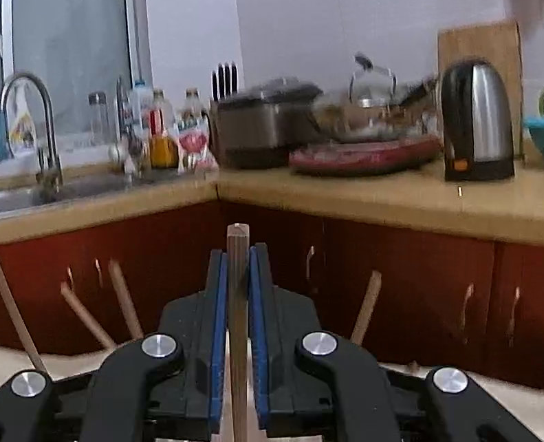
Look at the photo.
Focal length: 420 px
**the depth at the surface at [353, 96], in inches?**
35.9 in

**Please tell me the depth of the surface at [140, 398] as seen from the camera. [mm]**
66 mm

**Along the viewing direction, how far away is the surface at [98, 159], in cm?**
139.1 cm

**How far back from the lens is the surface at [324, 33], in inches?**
54.8 in

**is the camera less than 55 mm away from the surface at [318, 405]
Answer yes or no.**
No

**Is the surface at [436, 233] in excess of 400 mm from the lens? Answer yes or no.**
Yes

